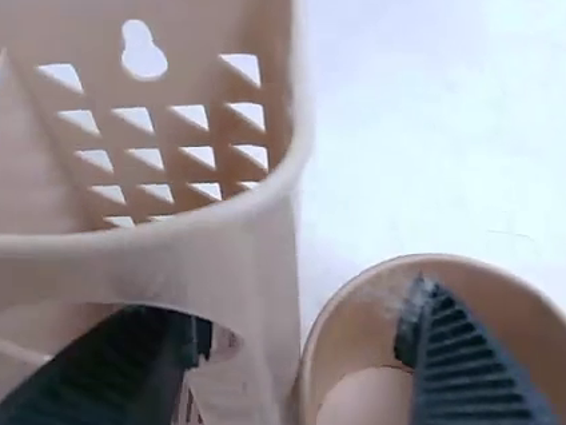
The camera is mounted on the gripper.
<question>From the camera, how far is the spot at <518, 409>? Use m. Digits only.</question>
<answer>0.091</answer>
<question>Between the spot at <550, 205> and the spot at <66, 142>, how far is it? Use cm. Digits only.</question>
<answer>21.9</answer>
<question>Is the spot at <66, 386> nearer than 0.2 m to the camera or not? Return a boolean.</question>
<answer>True</answer>
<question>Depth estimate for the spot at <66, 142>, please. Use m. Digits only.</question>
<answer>0.206</answer>
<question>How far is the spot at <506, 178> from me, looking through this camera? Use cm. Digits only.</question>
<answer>30.0</answer>
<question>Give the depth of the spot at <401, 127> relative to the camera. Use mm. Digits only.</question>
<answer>317</answer>
